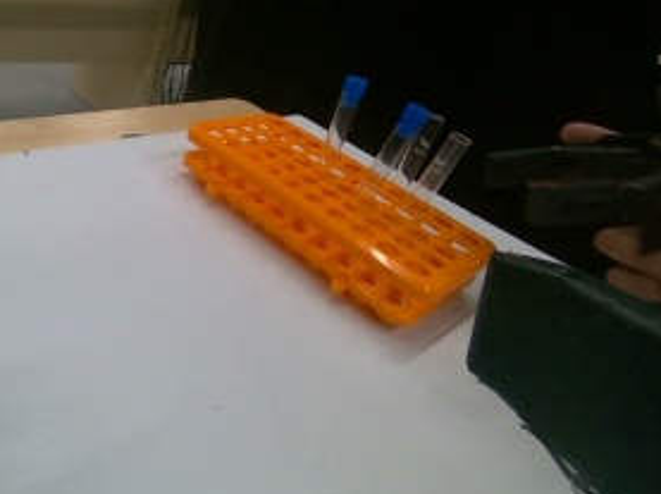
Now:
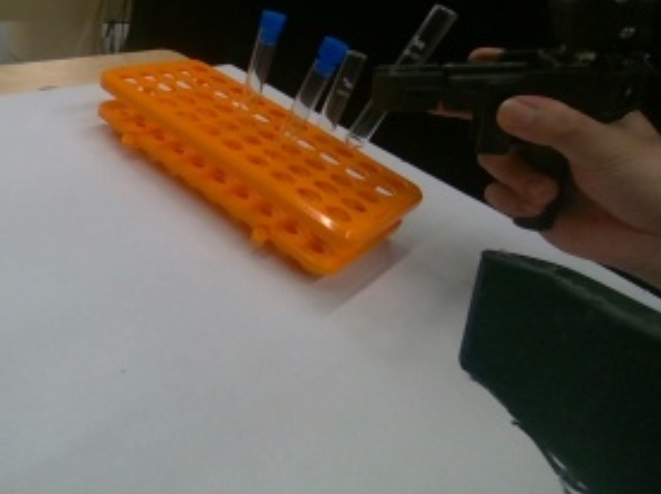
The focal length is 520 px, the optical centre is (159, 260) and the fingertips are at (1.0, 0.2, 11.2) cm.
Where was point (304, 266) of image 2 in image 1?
[381, 315]
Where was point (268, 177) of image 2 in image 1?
[346, 229]
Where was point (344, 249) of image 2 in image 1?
[421, 301]
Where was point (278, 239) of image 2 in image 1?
[355, 289]
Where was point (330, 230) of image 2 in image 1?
[406, 281]
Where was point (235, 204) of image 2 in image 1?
[313, 252]
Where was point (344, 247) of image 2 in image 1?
[421, 299]
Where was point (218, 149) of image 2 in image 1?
[298, 200]
